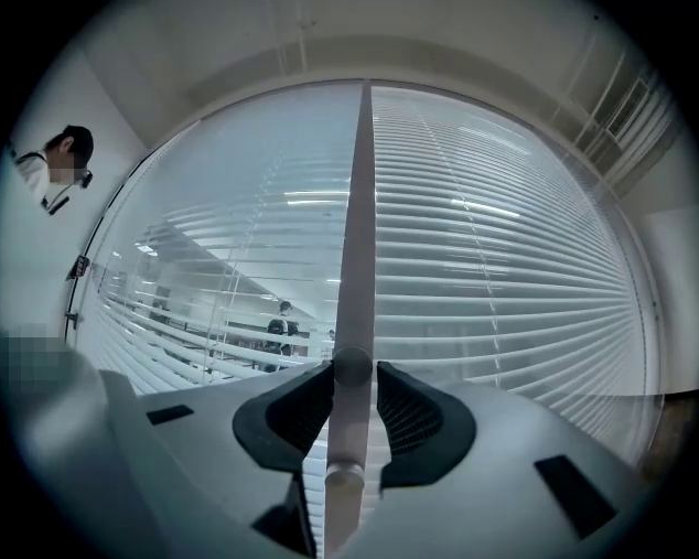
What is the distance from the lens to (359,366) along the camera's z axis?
117mm

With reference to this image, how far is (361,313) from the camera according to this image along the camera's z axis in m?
0.14

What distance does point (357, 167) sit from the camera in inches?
8.27

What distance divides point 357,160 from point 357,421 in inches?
12.23

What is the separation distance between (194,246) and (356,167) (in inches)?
11.00

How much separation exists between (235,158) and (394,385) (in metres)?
0.49

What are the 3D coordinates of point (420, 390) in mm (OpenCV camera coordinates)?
(33, 52, 67)

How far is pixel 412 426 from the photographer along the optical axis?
65 millimetres

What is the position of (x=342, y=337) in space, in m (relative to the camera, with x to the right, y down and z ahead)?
(-0.006, 0.048, 0.133)

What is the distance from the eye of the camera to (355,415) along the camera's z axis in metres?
0.11

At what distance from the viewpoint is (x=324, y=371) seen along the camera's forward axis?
0.328 ft

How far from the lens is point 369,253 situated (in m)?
0.16

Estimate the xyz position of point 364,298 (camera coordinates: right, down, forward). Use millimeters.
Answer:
(13, 16, 142)

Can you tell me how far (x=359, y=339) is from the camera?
0.14 m

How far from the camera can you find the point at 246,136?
324 mm
